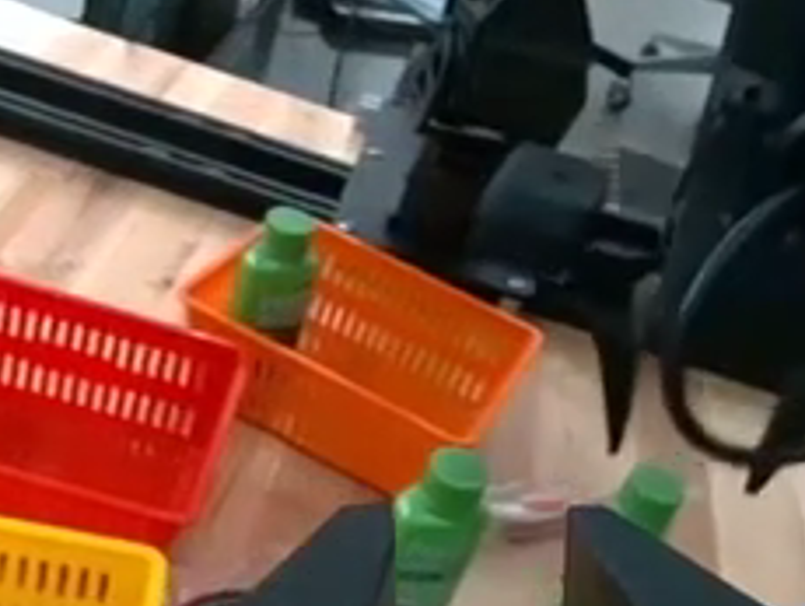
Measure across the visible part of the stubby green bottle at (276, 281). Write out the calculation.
Real size ≈ 5.8 cm
Opposite edges: (260, 330), (300, 211)
Size in pixels = √((300 - 260)² + (330 - 211)²) = 126 px
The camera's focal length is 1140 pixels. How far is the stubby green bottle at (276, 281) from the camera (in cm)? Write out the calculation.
Depth = focal length × real size / size in pixels = 1140 × 5.8 / 126 = 52.5 cm
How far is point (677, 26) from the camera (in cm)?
366.2
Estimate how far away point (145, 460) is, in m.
0.504
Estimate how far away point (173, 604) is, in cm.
44.9
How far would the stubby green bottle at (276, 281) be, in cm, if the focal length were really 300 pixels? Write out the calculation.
Depth = focal length × real size / size in pixels = 300 × 5.8 / 126 = 13.8 cm
